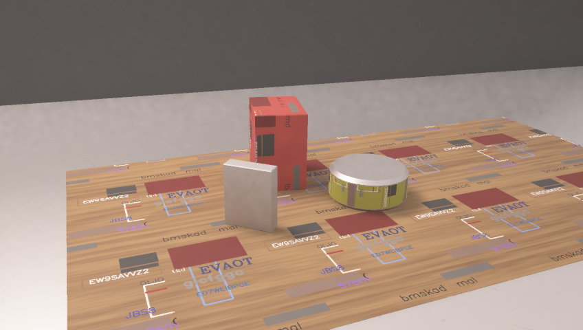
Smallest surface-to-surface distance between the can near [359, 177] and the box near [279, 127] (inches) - 1.0 inches
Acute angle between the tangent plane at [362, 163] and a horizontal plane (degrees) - 0 deg
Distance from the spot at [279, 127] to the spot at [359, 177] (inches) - 3.9 inches
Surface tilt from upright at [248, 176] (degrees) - 0 deg
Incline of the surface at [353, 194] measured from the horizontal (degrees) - 90 deg
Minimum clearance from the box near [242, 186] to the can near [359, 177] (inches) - 3.1 inches
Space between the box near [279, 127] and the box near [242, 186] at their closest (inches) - 2.5 inches
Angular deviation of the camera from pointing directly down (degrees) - 68 deg
